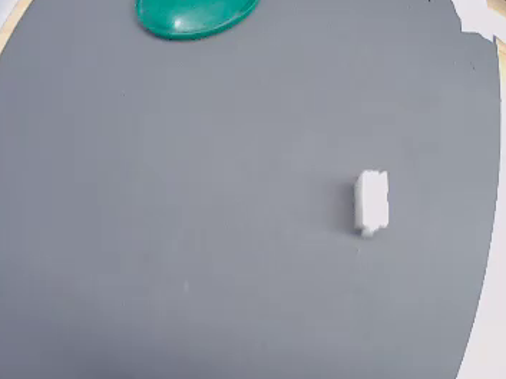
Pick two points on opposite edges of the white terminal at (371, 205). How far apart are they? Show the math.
Physical size ≈ 3.2 cm
Opposite edges: (371, 170), (371, 236)
Apparent size = 236 - 170 = 66 px
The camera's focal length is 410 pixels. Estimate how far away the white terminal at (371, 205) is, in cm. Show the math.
Depth = focal length × physical size / apparent size = 410 × 3.2 / 66 = 19.9 cm
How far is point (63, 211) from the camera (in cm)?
20.0
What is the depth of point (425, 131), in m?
0.22
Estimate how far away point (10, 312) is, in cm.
19.1
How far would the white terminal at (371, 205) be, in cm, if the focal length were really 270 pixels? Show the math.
Depth = focal length × physical size / apparent size = 270 × 3.2 / 66 = 13.1 cm
